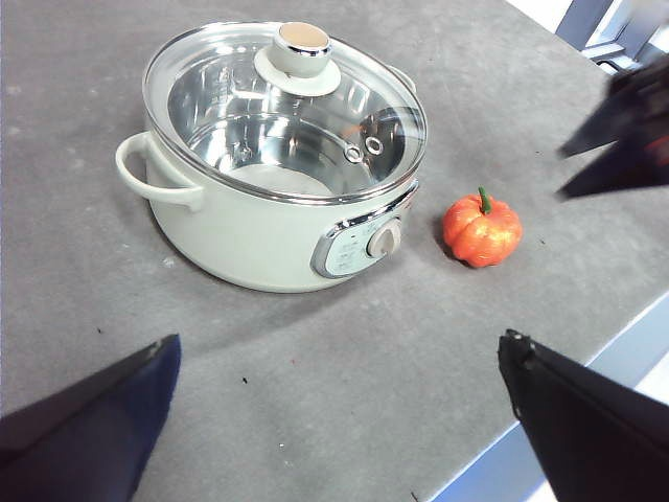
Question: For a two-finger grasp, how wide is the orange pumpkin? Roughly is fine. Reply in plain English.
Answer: The width across the orange pumpkin works out to 0.08 m.

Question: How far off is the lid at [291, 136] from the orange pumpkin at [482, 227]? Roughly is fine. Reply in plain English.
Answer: Measured point to point, the orange pumpkin at [482, 227] and the lid at [291, 136] are 0.22 m apart.

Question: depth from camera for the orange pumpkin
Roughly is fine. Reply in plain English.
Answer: The z-distance from the camera to the orange pumpkin is 0.50 m.

